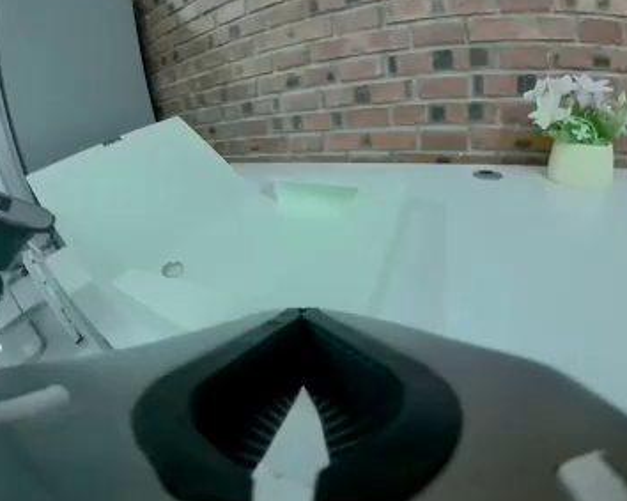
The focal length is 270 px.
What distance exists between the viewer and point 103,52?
0.559 metres

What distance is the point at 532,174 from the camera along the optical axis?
1.455 ft

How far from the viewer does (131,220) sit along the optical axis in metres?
0.349

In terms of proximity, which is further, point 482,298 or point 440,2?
point 440,2

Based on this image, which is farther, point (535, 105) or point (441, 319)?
point (535, 105)

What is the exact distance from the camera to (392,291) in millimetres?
288

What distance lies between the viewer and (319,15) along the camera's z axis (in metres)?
0.473

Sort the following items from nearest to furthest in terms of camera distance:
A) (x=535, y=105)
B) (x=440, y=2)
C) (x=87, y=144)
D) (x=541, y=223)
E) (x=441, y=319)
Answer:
(x=441, y=319) → (x=541, y=223) → (x=440, y=2) → (x=535, y=105) → (x=87, y=144)

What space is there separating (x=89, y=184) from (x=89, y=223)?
66mm

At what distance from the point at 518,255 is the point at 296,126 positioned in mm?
609

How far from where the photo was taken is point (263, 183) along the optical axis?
2.073ft

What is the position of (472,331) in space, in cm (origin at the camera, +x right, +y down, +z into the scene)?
(14.1, 7.9, 22.9)

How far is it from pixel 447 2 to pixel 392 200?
1.445ft

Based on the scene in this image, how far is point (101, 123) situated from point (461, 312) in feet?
3.363

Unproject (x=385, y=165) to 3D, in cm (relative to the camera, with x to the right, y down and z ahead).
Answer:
(17.7, -20.0, 61.2)

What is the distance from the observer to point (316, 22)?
48.6 cm

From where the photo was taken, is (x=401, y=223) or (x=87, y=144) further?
(x=87, y=144)

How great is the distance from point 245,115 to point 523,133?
753 mm

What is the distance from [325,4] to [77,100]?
2.593 feet

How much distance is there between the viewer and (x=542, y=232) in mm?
306

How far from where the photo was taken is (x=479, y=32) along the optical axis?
37.8 cm

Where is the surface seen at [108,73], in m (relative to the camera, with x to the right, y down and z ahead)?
(-0.687, -0.545, 0.605)

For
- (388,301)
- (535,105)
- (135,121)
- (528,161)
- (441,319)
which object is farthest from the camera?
(135,121)
